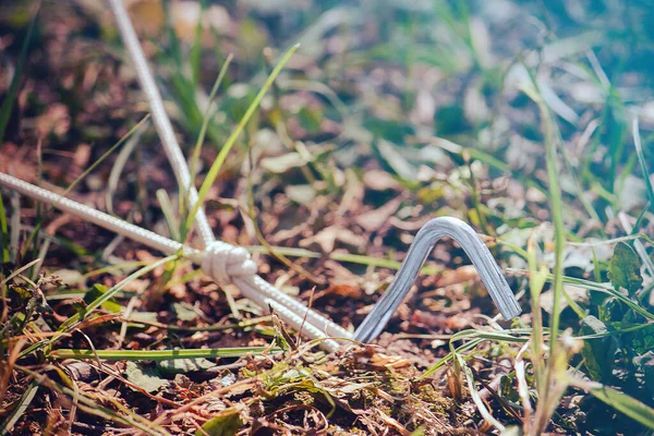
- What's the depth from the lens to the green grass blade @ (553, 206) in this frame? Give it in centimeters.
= 21.4
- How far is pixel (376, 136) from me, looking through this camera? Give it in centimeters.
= 37.0
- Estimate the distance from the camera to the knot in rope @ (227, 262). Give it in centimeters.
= 27.1
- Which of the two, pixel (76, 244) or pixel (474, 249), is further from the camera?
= pixel (76, 244)
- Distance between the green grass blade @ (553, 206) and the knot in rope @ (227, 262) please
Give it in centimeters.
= 10.5
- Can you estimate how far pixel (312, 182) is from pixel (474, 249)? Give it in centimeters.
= 12.1
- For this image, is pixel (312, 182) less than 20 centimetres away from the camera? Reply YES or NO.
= NO
